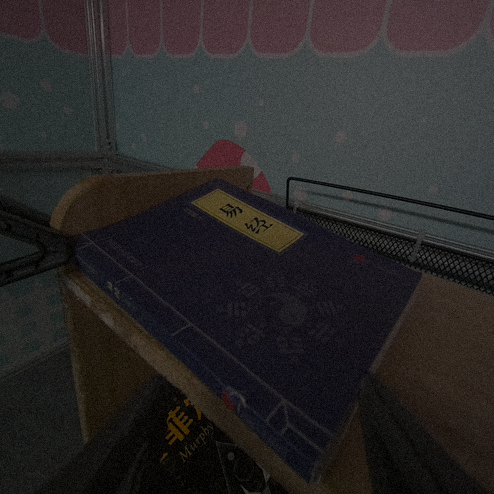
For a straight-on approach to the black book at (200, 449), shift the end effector 52 mm to the left and 173 mm down.
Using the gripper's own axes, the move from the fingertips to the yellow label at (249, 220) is 8 mm to the left, 3 mm up and 134 mm forward.
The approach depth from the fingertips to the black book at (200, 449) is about 74 mm.
